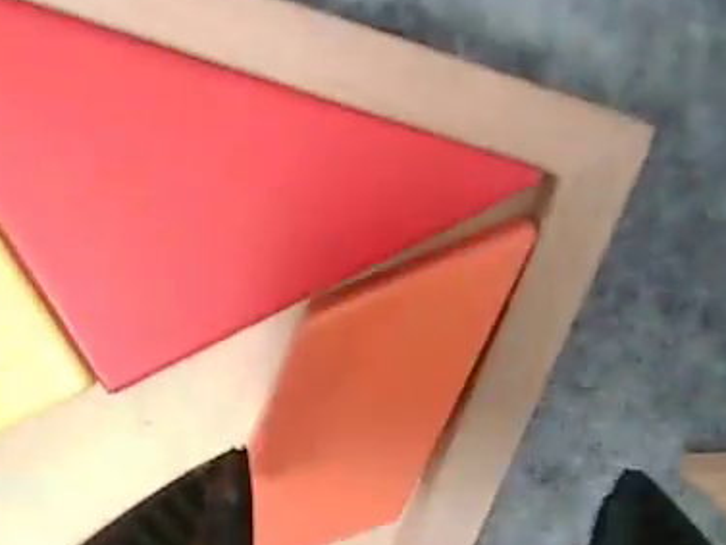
Give me the range from the camera to the surface at [649, 68]. Answer in inches. Leave out the unit.
4.9

The surface at [597, 39] is how far from the camera? Answer in inches. Leave out the unit.
4.8

Depth of the surface at [530, 112] from the viewer? Answer in inches. Leave out the unit.
4.6

Guess how far the surface at [455, 172] is from the lens. Answer in inches. Leave out the unit.
4.6

How far away from the viewer does the surface at [517, 2] sit? Answer in inches. Leave out the unit.
4.8

Not the pixel distance, the real one: how far is the surface at [517, 2] from the surface at [597, 39]? Answer in inches. Leave out the unit.
0.5

The surface at [262, 413] — depth? Answer in inches. Leave out the unit.
5.1

